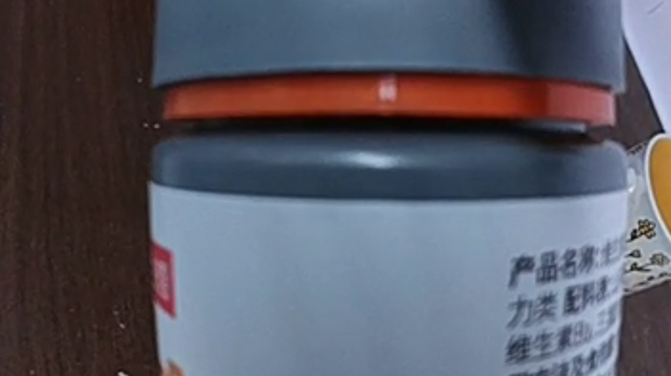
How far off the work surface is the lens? 30.9 centimeters.
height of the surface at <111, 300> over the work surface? 0.0 centimeters.
